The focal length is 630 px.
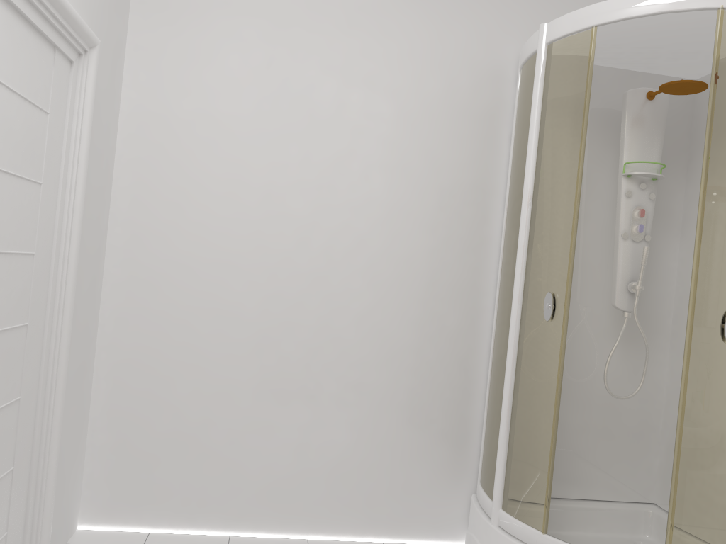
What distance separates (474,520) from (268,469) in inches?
35.6

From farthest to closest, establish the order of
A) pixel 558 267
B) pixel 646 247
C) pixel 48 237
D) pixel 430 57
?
pixel 430 57 → pixel 646 247 → pixel 558 267 → pixel 48 237

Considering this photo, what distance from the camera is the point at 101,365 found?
2.62 m

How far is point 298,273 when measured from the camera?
272 cm

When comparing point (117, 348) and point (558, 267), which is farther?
point (117, 348)

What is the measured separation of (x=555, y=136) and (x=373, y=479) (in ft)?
5.36

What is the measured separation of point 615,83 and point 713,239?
3.75ft

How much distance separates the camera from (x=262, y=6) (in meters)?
2.69

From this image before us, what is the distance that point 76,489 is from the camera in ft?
8.36

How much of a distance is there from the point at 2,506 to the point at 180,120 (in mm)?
1587

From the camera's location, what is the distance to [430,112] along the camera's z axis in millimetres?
2791

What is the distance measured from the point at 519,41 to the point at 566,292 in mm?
1255

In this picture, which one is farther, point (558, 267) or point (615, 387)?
point (615, 387)

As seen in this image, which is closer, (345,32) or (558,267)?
(558,267)

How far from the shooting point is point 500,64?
283 cm

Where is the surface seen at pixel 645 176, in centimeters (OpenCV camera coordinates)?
(120, -41, 267)

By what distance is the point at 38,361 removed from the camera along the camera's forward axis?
1977 mm

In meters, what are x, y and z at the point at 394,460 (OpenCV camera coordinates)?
(0.14, 0.83, 2.79)

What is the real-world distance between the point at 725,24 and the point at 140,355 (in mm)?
2479

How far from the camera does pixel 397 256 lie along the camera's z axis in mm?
2780

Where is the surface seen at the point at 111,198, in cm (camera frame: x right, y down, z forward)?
(-105, -31, 262)

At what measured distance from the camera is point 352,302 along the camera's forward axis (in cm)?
276

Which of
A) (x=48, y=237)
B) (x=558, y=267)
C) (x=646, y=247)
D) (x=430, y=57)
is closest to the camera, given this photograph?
(x=48, y=237)
